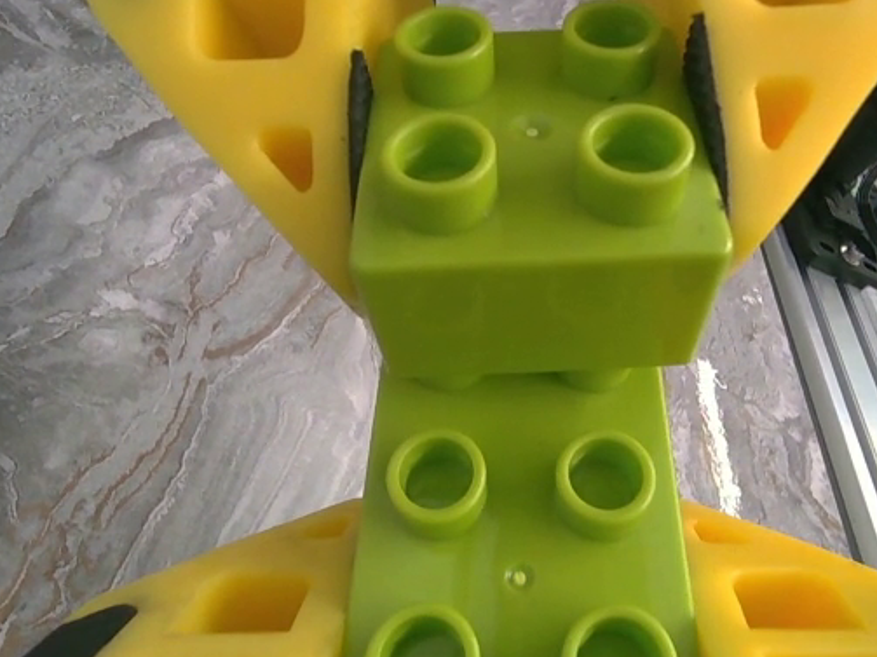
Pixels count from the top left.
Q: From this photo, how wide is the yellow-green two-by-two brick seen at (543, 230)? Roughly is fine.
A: My estimate is 0.03 metres.
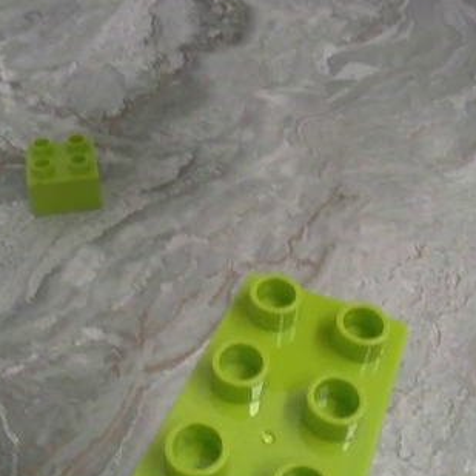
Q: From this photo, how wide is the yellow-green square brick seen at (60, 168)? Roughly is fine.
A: My estimate is 0.03 metres.
